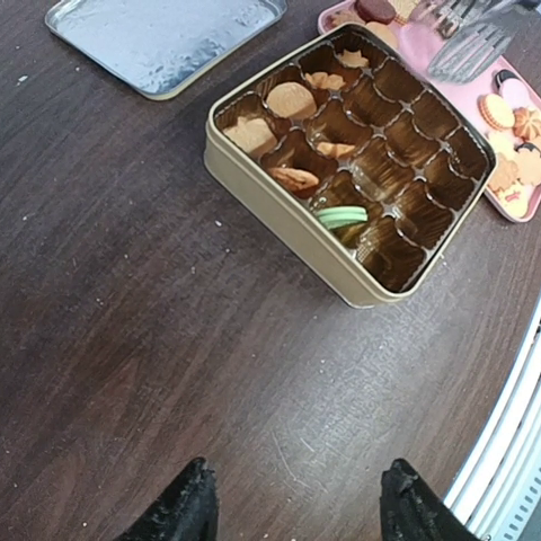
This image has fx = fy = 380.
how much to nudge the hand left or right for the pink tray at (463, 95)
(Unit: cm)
Approximately 18.6 cm right.
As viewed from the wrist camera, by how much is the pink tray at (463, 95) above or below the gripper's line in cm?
Nudge it 12.9 cm up.
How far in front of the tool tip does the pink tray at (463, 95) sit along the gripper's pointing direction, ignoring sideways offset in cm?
Still 35.8 cm.
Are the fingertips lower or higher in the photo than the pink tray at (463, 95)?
In the photo, the fingertips appear lower than the pink tray at (463, 95).
